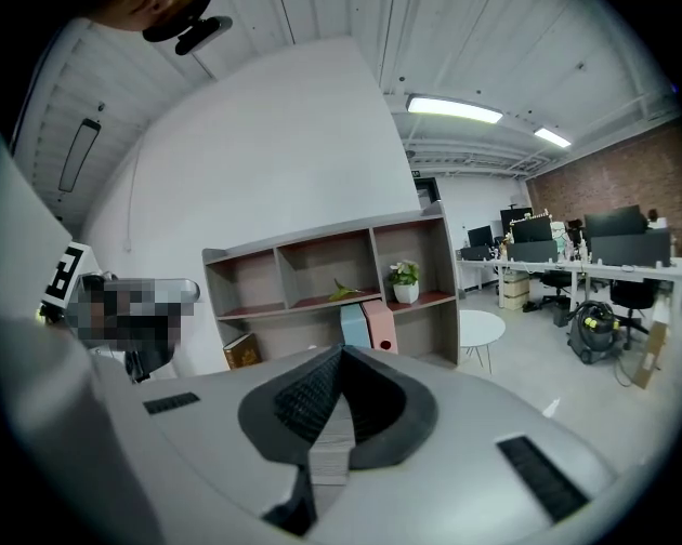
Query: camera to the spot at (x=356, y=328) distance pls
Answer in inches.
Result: 13.8 inches
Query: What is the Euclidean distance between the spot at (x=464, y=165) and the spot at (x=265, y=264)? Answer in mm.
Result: 4250 millimetres
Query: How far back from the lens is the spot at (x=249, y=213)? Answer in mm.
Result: 630 millimetres
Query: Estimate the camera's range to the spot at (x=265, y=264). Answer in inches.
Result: 25.2 inches
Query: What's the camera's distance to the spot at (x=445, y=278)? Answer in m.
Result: 0.523 metres
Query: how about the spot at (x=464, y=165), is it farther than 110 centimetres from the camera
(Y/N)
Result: Y
